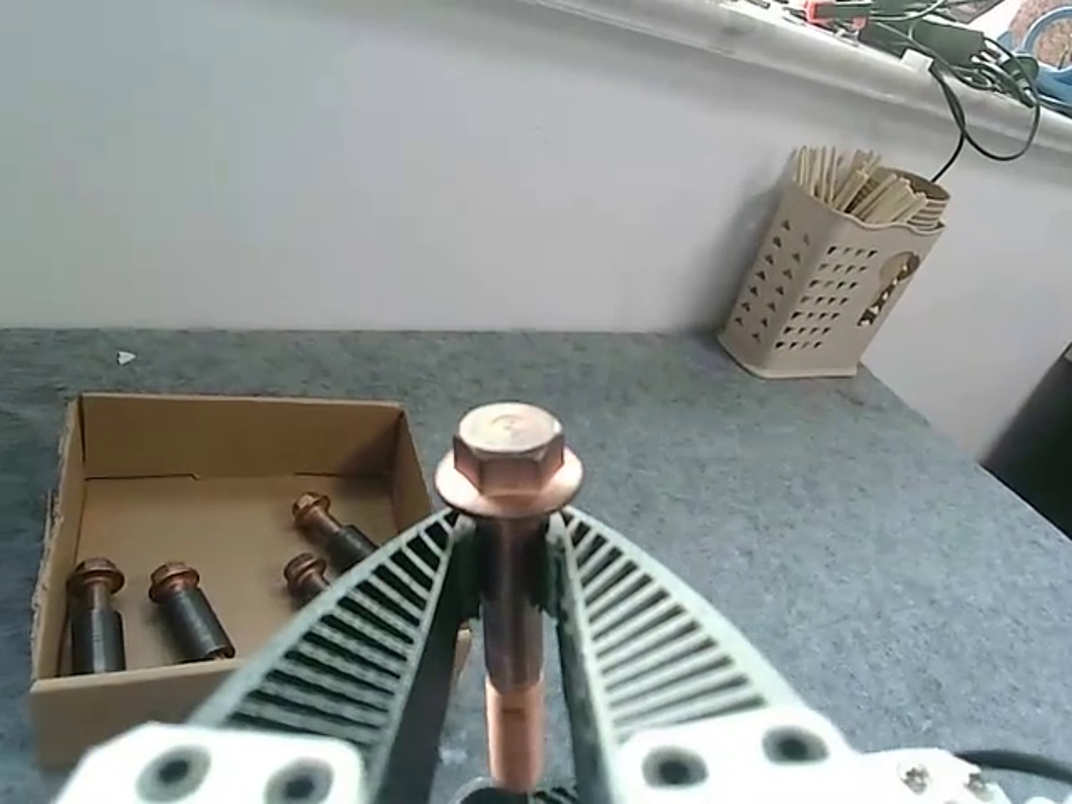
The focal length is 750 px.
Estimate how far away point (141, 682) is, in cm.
25.5
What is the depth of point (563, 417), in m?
0.541
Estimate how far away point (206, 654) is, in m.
0.302
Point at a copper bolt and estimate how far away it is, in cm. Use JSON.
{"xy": [304, 573], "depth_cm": 34.8}
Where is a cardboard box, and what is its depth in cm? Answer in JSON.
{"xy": [170, 478], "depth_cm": 38.9}
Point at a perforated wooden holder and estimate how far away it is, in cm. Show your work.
Pixel: (828, 275)
Edges: (787, 375), (858, 222)
Size in pixels = √((858 - 787)² + (375 - 222)²) = 169 px
True size ≈ 15.0 cm
Distance = focal length × true size / size in pixels = 750 × 15.0 / 169 = 66.6 cm
